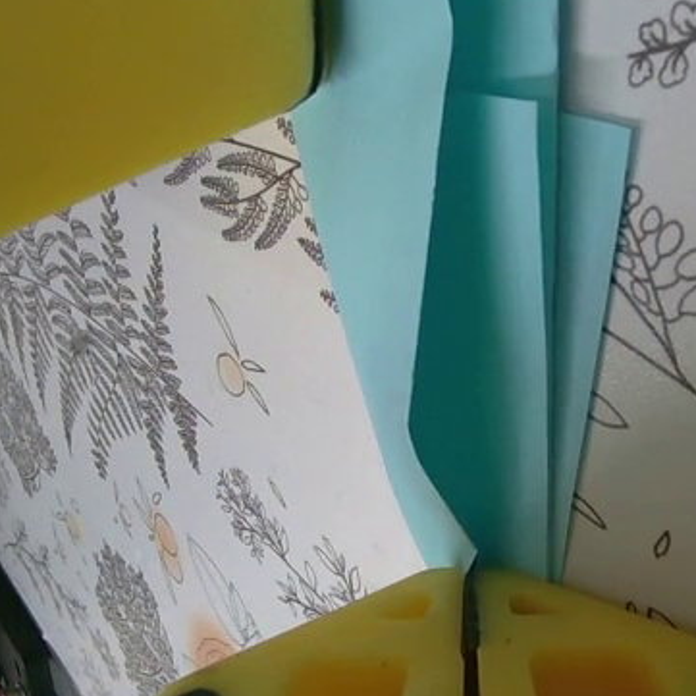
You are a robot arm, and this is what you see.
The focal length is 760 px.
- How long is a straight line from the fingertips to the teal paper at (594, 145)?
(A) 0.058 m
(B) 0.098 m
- (A)
